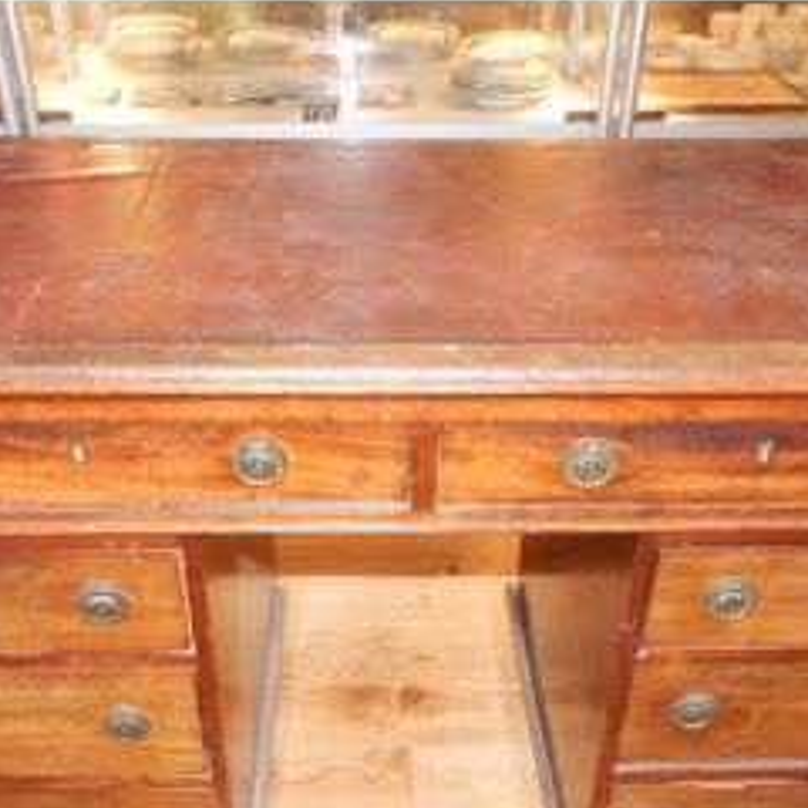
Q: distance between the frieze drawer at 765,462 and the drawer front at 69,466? Approx. 55.6 centimeters.
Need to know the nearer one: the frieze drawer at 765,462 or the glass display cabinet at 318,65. The frieze drawer.
